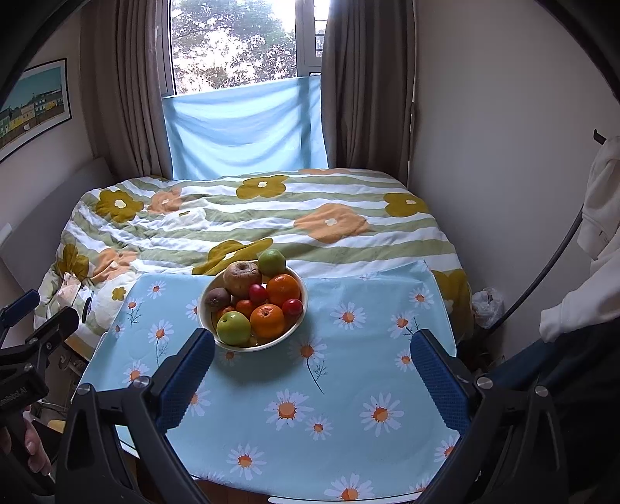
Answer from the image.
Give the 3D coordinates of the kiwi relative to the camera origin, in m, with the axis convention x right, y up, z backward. (-0.159, -0.056, -0.382)
